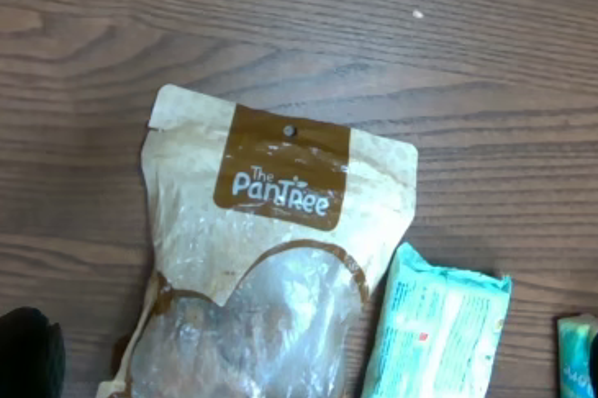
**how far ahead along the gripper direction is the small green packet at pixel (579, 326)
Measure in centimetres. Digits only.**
18

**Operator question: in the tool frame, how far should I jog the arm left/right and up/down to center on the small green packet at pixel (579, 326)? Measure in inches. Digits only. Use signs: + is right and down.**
(7, 7)

